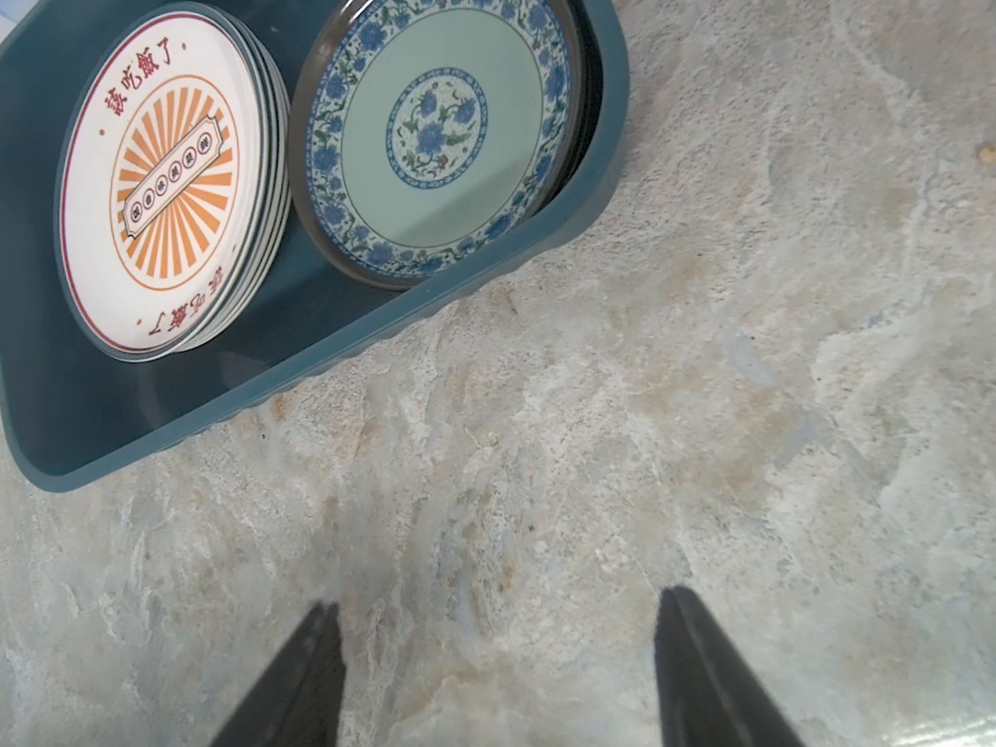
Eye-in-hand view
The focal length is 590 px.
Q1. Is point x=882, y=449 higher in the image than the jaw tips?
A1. yes

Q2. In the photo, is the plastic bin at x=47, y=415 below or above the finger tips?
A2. above

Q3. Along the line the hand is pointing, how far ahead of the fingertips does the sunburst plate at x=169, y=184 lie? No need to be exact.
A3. 10 inches

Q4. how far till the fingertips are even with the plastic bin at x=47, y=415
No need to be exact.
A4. 8 inches

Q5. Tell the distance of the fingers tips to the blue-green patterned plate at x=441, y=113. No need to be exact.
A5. 9 inches

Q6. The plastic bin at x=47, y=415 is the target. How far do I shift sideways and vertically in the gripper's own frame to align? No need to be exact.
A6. left by 10 inches, down by 4 inches

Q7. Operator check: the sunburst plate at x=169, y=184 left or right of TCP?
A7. left

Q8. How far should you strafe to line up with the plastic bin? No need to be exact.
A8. left by 10 inches

